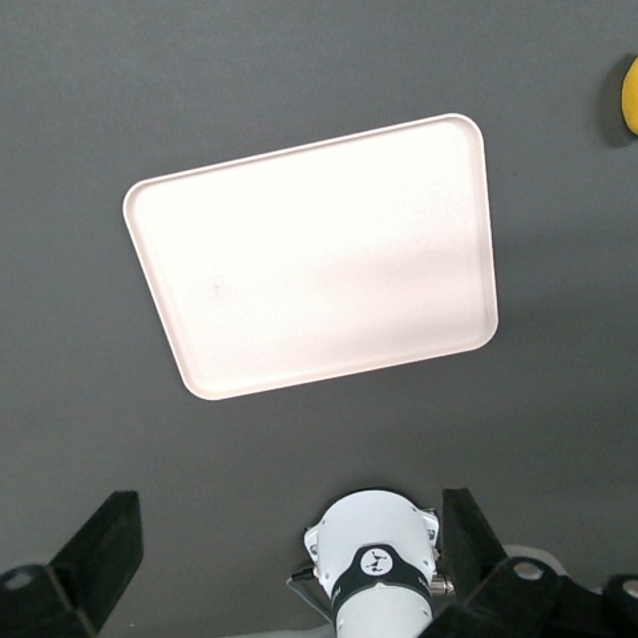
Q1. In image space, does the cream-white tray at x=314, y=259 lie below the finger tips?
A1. no

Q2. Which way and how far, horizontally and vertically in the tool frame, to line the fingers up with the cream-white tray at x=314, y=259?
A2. right 0.1 inches / up 2.2 inches

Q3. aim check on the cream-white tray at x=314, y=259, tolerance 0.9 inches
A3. no

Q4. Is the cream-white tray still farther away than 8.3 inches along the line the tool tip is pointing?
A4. yes

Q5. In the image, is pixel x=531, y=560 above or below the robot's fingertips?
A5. below

